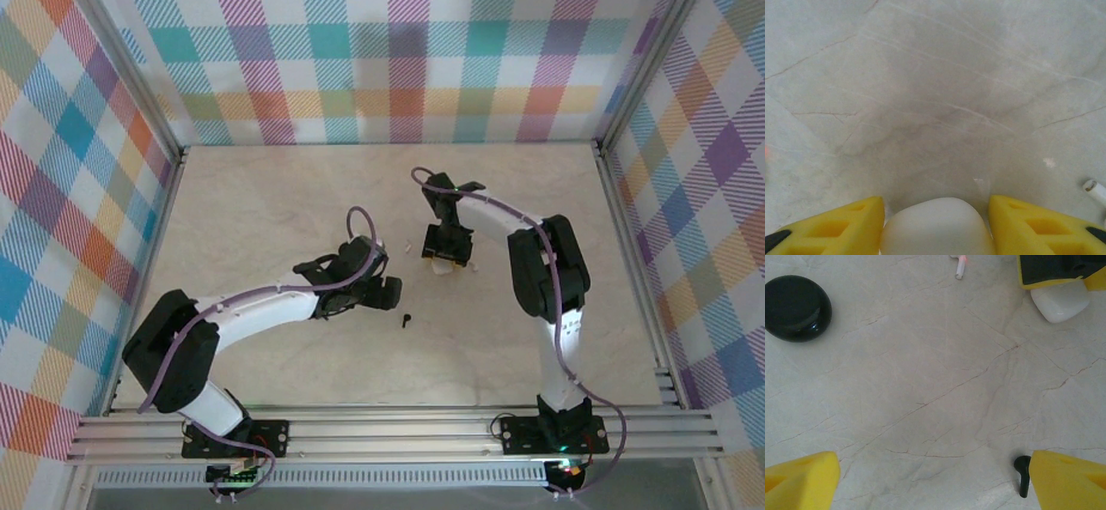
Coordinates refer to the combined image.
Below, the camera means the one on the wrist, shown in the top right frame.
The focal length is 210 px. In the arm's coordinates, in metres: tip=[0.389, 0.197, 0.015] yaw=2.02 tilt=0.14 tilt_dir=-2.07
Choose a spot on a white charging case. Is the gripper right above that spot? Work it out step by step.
White charging case: at (935, 231)
Where the gripper would land: (936, 207)
Error right in the picture ≈ 0.001 m
Error up in the picture ≈ 0.002 m
Picture right, in the arm's axes = (cos(yaw), sin(yaw)) = (cos(2.02), sin(2.02)) = (-0.434, 0.901)
Picture up, in the arm's axes = (-sin(yaw), cos(yaw)) = (-0.901, -0.434)
Move = error right × picture right + error up × picture up = 0.001 × (-0.434, 0.901) + 0.002 × (-0.901, -0.434) = (-0.002, 0.000) m
New position = tip + move = (0.389, 0.197) + (-0.002, 0.000) = (0.387, 0.197) m
Distance to move = √((-0.002)² + 0.000²) = 0.002 m
Lined up (within 0.02 m)? 0.002 < 0.02, so yes
